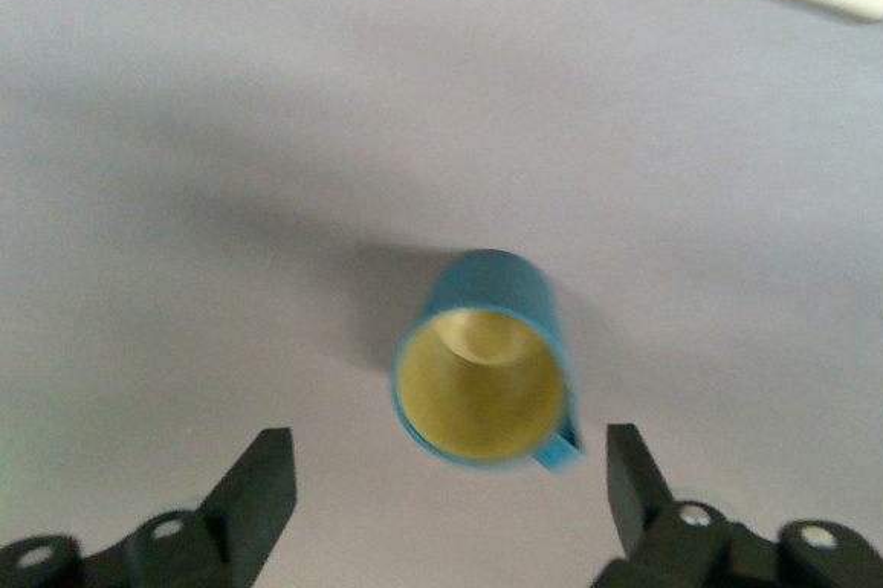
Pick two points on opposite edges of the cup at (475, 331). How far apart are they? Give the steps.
True size ≈ 11.3 cm
Endpoints: (467, 253), (490, 464)
Size in the image = sqrt((490 - 467)^2 + (464 - 253)^2) = 212 px
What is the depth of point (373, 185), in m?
0.34
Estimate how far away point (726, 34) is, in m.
0.31
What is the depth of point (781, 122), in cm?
32.2
